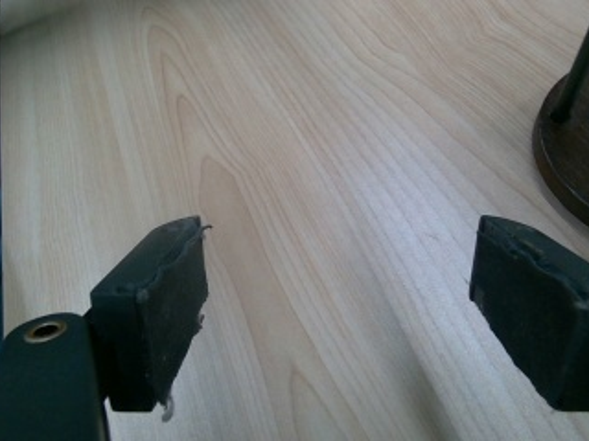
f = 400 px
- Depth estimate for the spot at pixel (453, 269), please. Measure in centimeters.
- roughly 16.7 centimeters
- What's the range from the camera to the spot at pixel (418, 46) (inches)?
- roughly 9.2 inches
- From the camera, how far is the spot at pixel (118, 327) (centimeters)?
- roughly 6.8 centimeters
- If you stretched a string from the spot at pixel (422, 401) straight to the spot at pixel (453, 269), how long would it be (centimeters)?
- roughly 5.5 centimeters
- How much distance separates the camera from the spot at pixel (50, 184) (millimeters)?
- roughly 245 millimeters
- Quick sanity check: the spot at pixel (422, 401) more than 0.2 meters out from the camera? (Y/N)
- N
